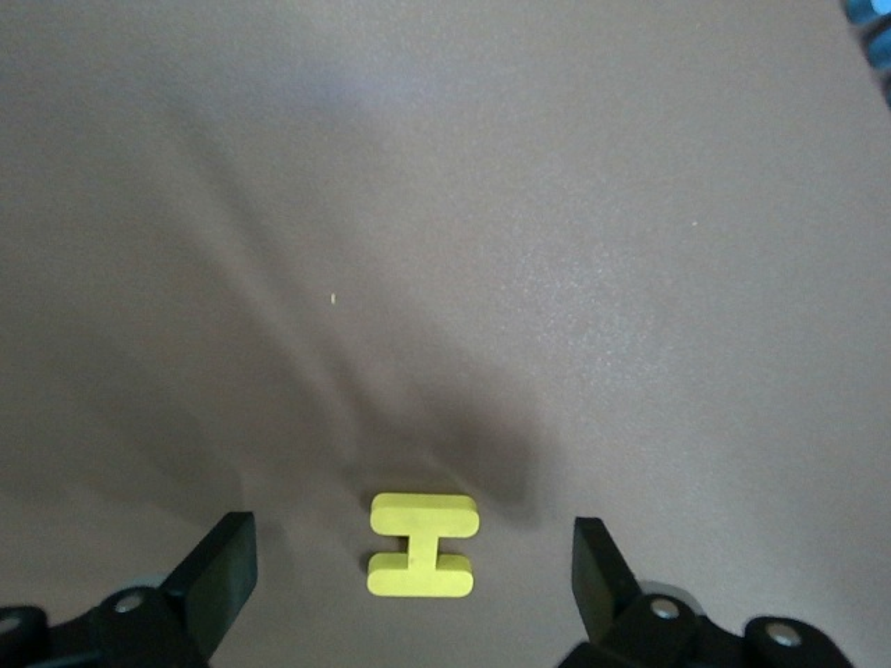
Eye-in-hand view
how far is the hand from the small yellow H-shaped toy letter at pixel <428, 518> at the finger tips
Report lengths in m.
From the end effector fingertips to the small yellow H-shaped toy letter at pixel <428, 518> it is 0.016 metres.
